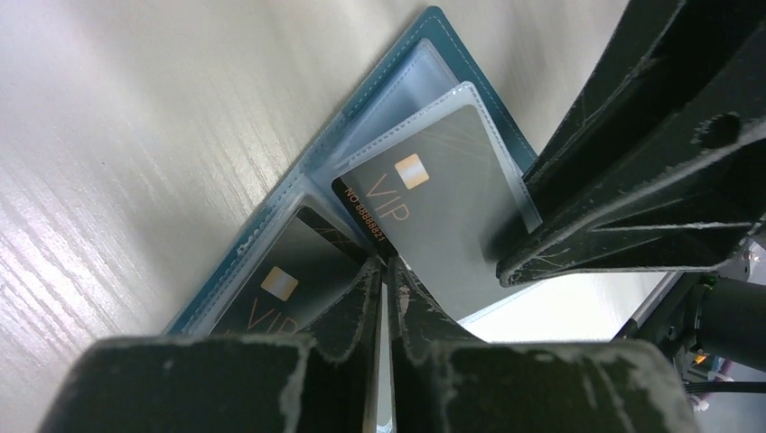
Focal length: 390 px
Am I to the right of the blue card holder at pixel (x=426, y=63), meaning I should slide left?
No
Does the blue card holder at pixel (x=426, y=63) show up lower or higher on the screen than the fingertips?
Higher
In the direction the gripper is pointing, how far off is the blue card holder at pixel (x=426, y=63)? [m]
Approx. 0.060 meters
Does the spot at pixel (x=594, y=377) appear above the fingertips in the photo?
No
